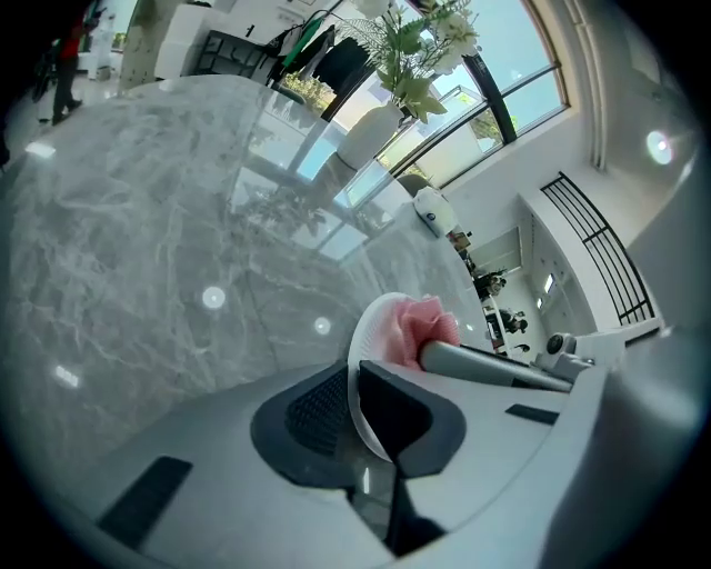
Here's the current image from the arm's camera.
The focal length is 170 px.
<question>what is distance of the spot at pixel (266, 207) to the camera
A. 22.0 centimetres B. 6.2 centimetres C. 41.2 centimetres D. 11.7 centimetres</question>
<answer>D</answer>
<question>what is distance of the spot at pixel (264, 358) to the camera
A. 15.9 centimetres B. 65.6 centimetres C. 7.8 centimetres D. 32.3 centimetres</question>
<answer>C</answer>
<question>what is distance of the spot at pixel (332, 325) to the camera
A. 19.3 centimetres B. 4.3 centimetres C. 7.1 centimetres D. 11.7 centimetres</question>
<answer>D</answer>
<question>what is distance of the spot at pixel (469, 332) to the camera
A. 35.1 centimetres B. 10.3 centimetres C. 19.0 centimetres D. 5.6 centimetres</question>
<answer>A</answer>
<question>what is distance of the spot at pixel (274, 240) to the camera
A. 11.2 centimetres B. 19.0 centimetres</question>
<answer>A</answer>
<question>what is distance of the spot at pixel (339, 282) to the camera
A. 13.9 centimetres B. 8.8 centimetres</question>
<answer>A</answer>
